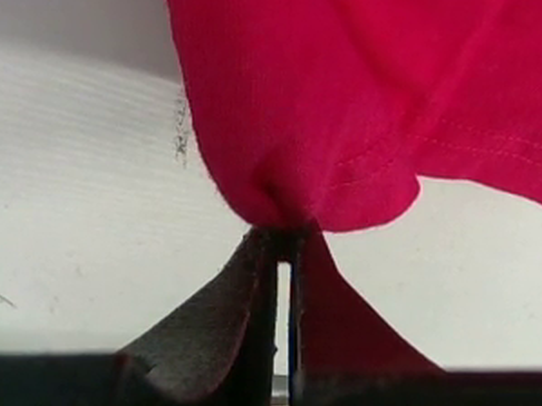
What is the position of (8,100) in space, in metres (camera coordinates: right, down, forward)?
(-0.057, -0.022, 0.155)

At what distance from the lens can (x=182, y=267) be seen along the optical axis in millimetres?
220

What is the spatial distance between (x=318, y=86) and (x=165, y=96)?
1.52 inches

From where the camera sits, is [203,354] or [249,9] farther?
[249,9]

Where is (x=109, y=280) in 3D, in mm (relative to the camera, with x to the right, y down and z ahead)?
(-48, 23, 218)

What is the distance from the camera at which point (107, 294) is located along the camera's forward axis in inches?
8.83

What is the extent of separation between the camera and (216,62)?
14.0 centimetres

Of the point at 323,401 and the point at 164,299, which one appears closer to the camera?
the point at 323,401

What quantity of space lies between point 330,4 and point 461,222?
11.0 cm

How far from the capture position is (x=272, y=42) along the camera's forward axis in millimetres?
137

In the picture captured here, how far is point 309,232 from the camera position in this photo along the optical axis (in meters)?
0.14

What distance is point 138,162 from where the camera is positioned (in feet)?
0.58

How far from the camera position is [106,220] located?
0.19 m

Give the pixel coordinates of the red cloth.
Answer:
(327, 182)

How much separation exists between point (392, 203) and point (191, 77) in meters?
0.07

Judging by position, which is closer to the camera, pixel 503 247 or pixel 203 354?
pixel 203 354

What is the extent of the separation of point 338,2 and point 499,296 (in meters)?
0.17

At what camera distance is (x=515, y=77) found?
0.17 m
